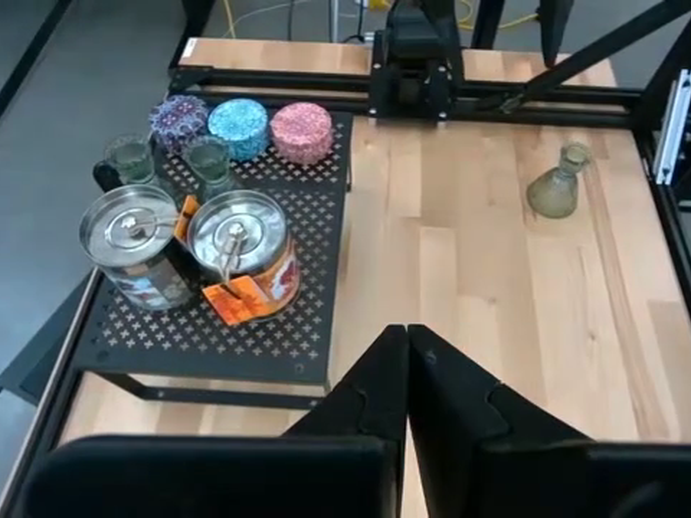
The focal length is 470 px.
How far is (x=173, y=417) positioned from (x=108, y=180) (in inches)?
14.19

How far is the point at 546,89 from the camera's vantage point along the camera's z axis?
2.187ft

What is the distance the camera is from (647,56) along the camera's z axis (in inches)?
67.20

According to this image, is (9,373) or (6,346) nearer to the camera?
(9,373)

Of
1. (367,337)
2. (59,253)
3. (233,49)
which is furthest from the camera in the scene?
(59,253)

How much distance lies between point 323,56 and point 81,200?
51.28 inches

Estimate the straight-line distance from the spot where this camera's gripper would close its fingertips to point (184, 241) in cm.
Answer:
29.9

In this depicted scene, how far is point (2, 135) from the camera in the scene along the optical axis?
190.3 cm

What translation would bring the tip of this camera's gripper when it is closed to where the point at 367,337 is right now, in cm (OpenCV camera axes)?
(1.3, 7.2, 44.0)

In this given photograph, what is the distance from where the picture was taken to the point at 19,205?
1714 millimetres

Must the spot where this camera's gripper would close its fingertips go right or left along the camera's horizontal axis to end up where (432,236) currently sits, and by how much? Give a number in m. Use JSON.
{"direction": "right", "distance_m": 0.103}

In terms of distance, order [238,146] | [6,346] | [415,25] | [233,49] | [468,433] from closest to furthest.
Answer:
[468,433]
[238,146]
[415,25]
[233,49]
[6,346]

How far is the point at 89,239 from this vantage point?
36.1 cm

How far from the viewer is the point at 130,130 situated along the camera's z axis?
6.277ft

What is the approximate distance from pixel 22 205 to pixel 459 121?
167.3cm

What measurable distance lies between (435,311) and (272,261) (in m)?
0.276

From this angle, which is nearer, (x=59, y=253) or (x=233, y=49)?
(x=233, y=49)

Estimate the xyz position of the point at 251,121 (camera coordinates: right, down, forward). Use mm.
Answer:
(-98, -144, 491)

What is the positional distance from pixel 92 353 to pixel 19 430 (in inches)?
47.08

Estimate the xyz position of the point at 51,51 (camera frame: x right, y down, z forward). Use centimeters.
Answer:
(-136.3, -96.4, 218.9)

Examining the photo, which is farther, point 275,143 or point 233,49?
point 233,49

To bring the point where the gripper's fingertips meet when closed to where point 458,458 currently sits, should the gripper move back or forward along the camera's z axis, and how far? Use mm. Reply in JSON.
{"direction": "back", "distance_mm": 44}

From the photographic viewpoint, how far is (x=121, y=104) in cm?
199.6

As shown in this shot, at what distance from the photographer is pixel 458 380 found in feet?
0.245

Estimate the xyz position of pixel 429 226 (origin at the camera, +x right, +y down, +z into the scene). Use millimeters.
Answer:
(114, -44, 629)

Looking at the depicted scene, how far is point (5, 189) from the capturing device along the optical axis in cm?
175.6

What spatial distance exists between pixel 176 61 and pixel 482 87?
1.827 m
